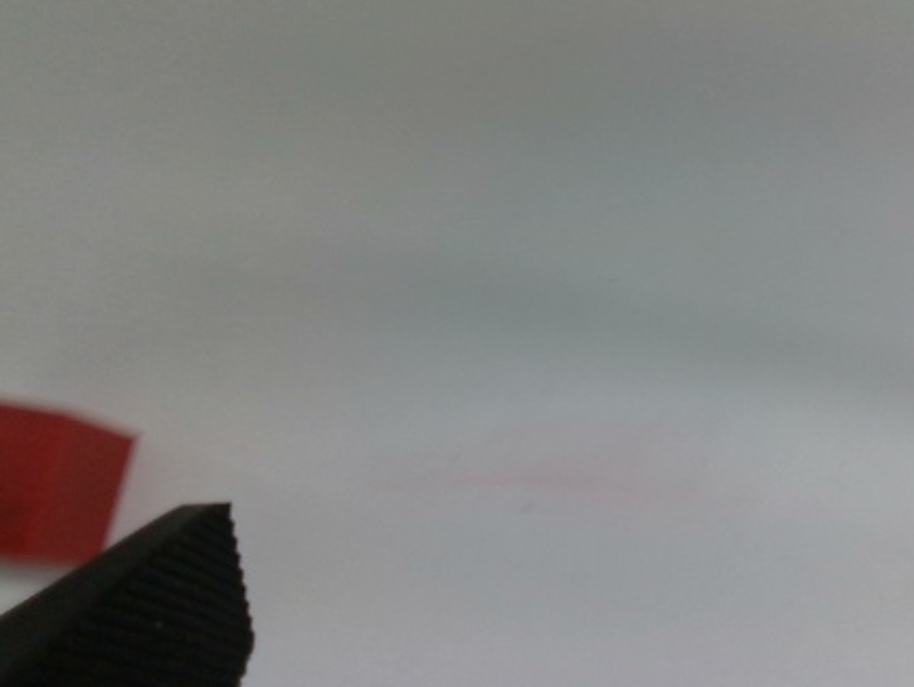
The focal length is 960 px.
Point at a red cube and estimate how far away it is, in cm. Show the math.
Location: (26, 479)
Edge pixels: (10, 560), (36, 409)
Apparent span = sqrt((36 - 10)^2 + (560 - 409)^2) = 153 px
Actual span: about 4.8 cm
Distance = focal length * actual span / apparent span = 960 * 4.8 / 153 = 30.1 cm
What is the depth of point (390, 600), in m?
0.352
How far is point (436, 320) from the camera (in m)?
0.381
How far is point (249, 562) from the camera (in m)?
0.354
